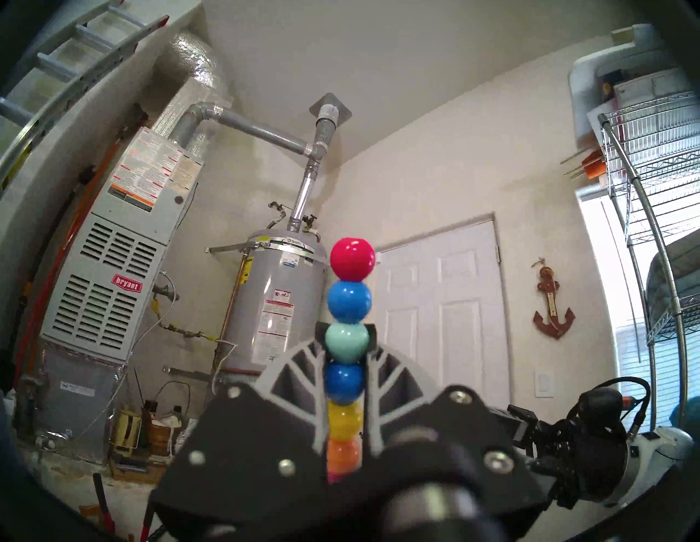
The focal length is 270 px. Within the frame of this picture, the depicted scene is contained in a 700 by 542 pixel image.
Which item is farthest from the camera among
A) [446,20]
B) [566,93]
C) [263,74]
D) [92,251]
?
[263,74]

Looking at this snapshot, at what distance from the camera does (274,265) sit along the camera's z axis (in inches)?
67.36

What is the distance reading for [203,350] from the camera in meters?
1.735

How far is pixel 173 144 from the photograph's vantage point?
46.09 inches

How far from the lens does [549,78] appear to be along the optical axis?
1390 mm

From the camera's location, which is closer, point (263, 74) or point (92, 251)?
point (92, 251)

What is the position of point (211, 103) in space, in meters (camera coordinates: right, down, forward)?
(-0.804, -0.971, 1.393)

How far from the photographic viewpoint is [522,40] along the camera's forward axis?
1.405 m

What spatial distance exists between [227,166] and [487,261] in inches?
85.00

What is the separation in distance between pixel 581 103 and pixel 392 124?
174.2cm

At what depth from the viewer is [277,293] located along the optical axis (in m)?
1.642

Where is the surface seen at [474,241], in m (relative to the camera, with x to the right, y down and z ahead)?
(0.690, -0.160, 1.431)

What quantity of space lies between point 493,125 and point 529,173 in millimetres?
516

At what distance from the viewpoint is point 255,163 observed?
2.438 metres

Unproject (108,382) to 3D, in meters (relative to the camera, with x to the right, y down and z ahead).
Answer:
(-1.007, 0.468, 0.912)

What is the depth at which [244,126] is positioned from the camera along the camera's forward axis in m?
1.539

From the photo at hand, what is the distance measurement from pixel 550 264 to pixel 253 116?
2.586 m

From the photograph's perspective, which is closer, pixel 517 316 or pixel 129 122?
pixel 517 316

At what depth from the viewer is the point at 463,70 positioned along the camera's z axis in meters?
1.731

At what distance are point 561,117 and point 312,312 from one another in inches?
76.29

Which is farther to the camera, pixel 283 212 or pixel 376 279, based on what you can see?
pixel 283 212

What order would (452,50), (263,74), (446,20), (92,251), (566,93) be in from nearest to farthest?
(92,251) → (566,93) → (446,20) → (452,50) → (263,74)

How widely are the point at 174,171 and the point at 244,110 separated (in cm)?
149.2
